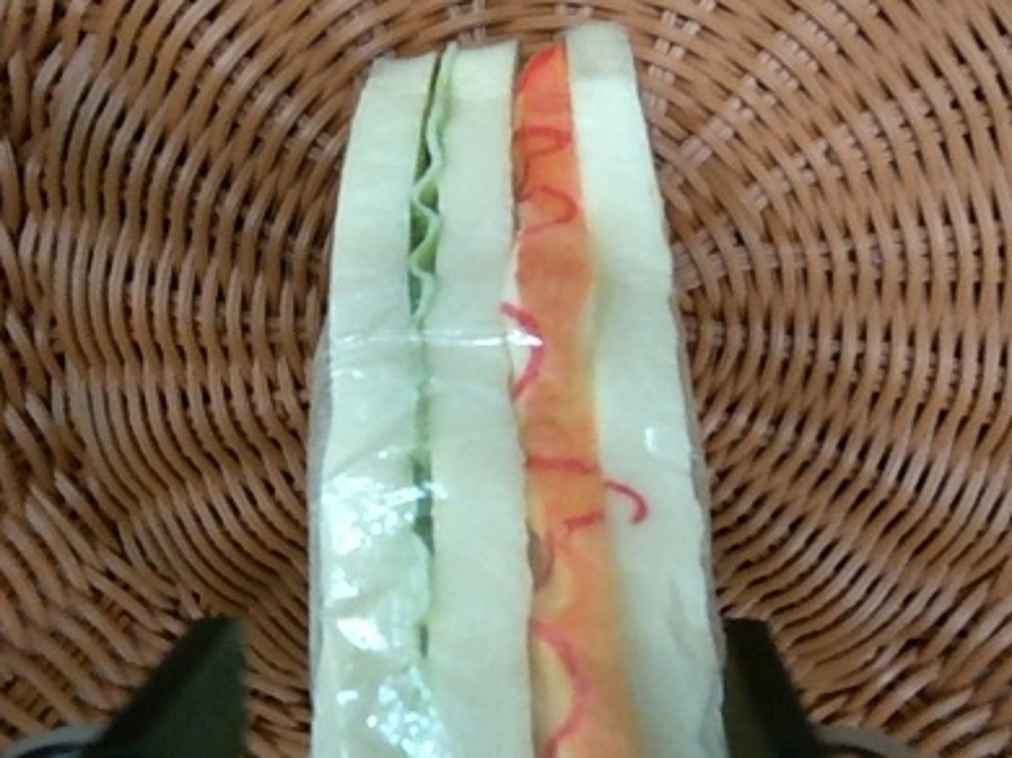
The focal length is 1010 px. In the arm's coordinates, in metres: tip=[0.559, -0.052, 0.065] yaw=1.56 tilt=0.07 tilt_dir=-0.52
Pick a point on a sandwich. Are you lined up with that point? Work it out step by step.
Sandwich: at (504, 551)
Where the gripper would land: (487, 652)
Gap right in the picture ≈ 0.006 m
Gap up in the picture ≈ 0.033 m
Picture right, in the arm's axes = (cos(yaw), sin(yaw)) = (cos(1.56), sin(1.56)) = (0.011, 1.000)
Picture up, in the arm's axes = (-sin(yaw), cos(yaw)) = (-1.000, 0.011)
Move = gap right · picture right + gap up · picture up = 0.006 · (0.011, 1.000) + 0.033 · (-1.000, 0.011) = (-0.033, 0.006) m
Goal = tip + move = (0.559, -0.052) + (-0.033, 0.006) = (0.526, -0.046) m
Distance to move = √((-0.033)² + 0.006²) = 0.034 m
Lined up (within 0.02 m)? 0.034 ≥ 0.02, so no
